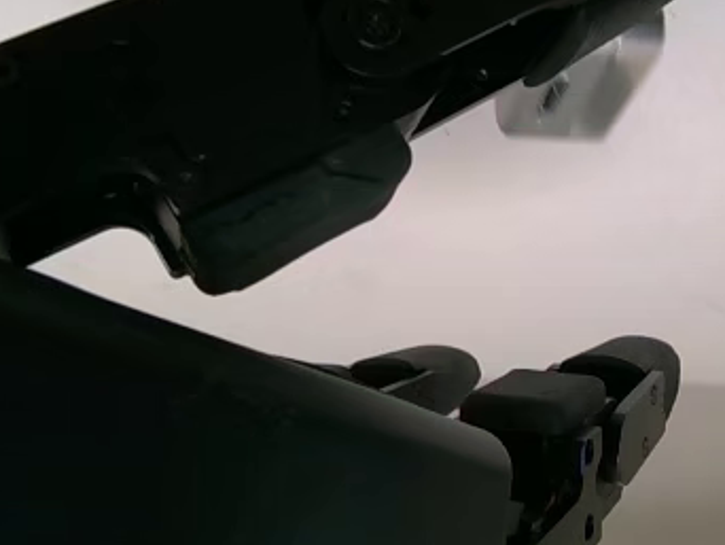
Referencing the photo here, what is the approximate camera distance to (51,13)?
262mm

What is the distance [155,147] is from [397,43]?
2.6 centimetres

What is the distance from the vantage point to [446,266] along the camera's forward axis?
465mm

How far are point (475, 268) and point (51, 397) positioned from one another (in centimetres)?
41.9

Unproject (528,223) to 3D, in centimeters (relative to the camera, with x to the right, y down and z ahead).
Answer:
(8.3, -2.4, 40.7)

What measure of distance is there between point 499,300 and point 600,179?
0.559 ft

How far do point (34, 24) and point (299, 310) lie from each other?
300mm

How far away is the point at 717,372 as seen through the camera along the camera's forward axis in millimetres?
704

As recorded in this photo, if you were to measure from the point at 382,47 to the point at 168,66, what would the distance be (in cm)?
2.1

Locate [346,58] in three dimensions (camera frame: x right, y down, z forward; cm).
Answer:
(-0.2, -2.1, 8.3)

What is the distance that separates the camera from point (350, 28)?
8.3 centimetres

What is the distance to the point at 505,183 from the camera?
0.367 metres

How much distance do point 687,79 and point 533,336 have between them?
328mm

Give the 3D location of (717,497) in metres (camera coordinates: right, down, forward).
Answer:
(0.437, 0.278, 0.999)

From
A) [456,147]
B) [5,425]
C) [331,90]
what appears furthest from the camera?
[456,147]

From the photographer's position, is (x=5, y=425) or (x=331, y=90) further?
(x=331, y=90)

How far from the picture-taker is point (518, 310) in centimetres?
54.0

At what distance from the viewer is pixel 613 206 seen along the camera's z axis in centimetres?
39.0

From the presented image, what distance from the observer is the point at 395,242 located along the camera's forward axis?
0.435 meters

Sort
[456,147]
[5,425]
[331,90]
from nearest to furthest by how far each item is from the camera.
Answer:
1. [5,425]
2. [331,90]
3. [456,147]

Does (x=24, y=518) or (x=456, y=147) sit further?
(x=456, y=147)

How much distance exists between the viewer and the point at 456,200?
1.264ft
